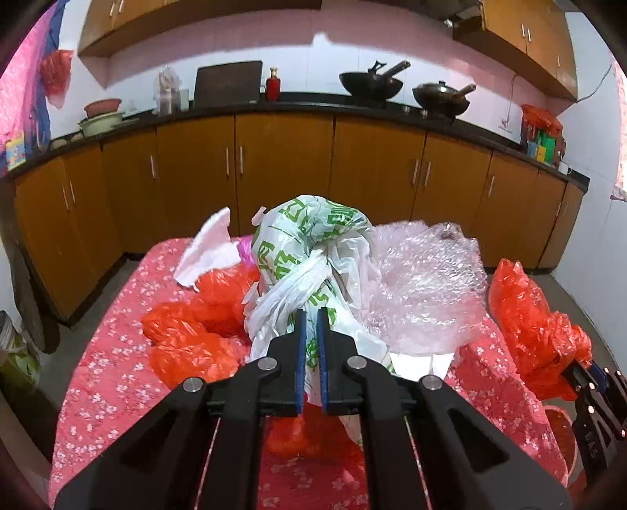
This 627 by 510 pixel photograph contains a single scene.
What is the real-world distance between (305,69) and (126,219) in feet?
4.243

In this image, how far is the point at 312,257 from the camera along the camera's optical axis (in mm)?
136

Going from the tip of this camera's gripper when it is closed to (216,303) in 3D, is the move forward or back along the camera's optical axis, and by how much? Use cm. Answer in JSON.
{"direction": "forward", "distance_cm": 8.3}

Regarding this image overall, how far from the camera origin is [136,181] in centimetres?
88.2

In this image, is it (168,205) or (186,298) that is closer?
(186,298)

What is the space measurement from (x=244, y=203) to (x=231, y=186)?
0.296ft

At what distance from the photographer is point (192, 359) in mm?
156

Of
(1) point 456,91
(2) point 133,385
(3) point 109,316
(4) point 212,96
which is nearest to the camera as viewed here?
(2) point 133,385

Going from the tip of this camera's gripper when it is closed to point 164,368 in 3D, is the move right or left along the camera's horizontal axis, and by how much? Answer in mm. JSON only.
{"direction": "left", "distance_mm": 118}

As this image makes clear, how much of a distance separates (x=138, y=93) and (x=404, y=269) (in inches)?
76.37

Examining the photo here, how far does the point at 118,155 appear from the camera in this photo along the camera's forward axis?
31.71 inches

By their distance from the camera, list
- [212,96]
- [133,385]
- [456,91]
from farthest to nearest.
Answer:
[212,96] > [456,91] > [133,385]

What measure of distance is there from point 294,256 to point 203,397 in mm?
91

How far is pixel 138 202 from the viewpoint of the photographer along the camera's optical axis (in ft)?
3.074

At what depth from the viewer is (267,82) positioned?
3.553 feet

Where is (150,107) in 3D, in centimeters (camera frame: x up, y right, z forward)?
(100.6, -111.1, 113.9)

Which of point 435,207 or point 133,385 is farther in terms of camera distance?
point 435,207

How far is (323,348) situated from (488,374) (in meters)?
0.248

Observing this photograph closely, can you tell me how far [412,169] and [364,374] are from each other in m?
0.994

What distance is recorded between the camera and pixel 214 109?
0.753m

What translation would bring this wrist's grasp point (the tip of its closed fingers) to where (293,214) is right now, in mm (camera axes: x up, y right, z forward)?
(60, -12, 18)

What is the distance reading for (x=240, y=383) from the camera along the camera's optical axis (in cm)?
6.6

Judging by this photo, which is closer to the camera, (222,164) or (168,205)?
(222,164)

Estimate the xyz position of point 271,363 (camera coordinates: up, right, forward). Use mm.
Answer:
(-38, -15, 77)

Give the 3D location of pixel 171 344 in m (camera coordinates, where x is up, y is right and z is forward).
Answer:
(-0.073, -0.116, 0.164)

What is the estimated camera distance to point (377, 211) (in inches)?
39.30

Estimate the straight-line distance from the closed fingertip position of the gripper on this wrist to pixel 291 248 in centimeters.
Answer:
4.1
